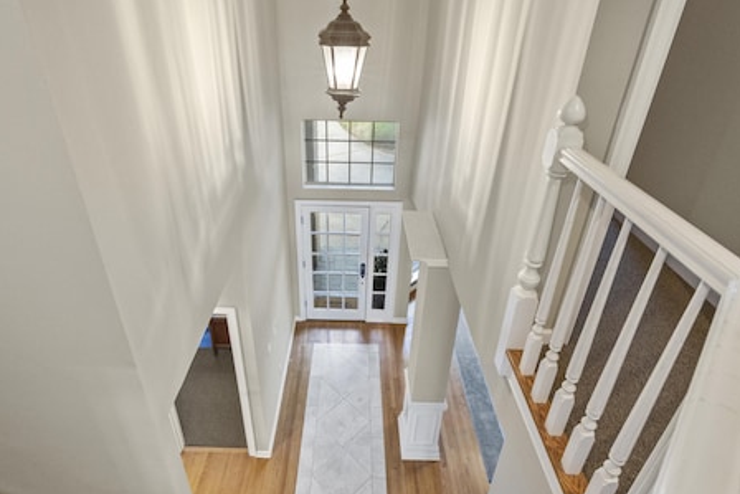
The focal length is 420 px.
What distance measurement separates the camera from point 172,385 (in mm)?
1887

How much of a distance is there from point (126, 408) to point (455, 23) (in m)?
2.97

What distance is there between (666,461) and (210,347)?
15.3 feet

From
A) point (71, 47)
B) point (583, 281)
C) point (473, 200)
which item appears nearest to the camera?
point (71, 47)

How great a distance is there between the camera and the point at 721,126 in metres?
2.28

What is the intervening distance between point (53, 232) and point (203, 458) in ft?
12.2

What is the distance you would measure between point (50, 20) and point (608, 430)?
2.13 m

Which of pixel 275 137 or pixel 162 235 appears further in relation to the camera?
pixel 275 137

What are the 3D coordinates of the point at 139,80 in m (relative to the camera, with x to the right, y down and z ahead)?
(-0.81, -0.59, 1.40)

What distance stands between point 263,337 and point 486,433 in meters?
2.59

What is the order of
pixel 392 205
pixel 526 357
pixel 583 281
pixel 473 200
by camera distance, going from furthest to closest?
pixel 392 205 > pixel 473 200 > pixel 526 357 > pixel 583 281

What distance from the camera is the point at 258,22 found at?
3.09 m

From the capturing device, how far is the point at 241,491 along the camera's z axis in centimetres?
393

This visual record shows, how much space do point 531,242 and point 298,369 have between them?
4.10 m

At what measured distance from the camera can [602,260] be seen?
2843mm

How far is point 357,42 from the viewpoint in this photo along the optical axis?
2.27 meters

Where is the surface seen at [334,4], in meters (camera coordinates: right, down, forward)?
(-0.34, -2.28, 3.77)

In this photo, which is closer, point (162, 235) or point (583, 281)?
point (583, 281)

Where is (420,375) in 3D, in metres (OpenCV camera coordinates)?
(0.44, 1.13, 3.88)

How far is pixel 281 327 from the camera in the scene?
15.7 ft

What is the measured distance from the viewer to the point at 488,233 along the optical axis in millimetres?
2199

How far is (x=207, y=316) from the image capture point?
2297 mm
